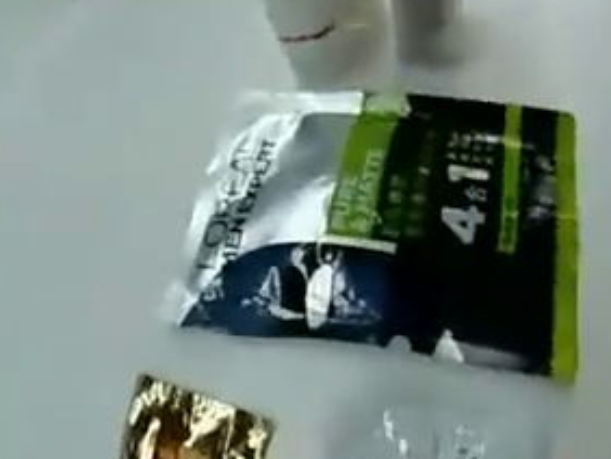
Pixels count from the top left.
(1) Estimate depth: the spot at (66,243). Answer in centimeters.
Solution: 22.3 centimeters
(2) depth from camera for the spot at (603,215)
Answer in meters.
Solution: 0.153 meters
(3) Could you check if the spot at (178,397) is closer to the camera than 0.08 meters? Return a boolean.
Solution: False
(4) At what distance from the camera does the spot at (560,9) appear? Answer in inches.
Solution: 8.6 inches
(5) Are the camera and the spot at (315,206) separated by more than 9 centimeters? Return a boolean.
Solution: True
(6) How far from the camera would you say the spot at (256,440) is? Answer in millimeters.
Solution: 149 millimeters
